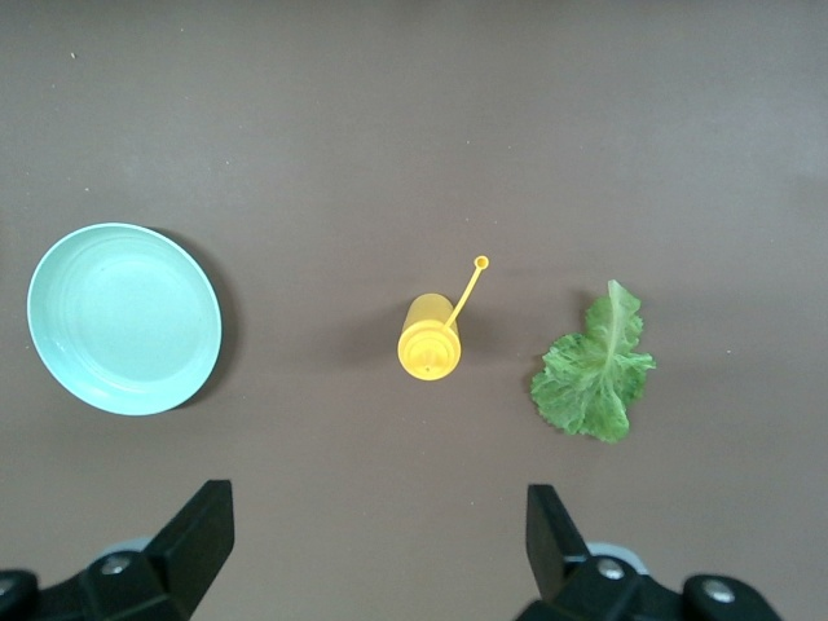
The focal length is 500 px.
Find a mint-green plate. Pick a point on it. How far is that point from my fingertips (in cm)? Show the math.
Where the fingertips would meet: pixel (384, 494), depth ≈ 16.4 cm
Mint-green plate: pixel (124, 317), depth ≈ 52.2 cm
Forward = object depth − fingertip depth = 52.2 − 16.4 = 35.8 cm
Right of the fingertips ≈ -29.6 cm
Down from the fingertips ≈ -5.5 cm
Straight-line distance = √(forward² + right² + down²) = √(35.8² + (-29.6)² + (-5.5)²) = 46.8 cm
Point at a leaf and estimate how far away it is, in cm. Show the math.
Position in the image: (593, 374)
Edge pixels: (567, 433), (632, 296)
Size in the image = √((632 − 567)² + (433 − 296)²) = 152 px
Actual size ≈ 15.7 cm
Distance = focal length × actual size ÷ size in the image = 500 × 15.7 ÷ 152 = 51.6 cm
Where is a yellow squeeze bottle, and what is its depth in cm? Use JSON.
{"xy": [430, 339], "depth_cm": 36.7}
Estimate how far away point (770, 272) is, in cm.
49.8
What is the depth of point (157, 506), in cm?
56.9
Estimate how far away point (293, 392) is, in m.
0.538
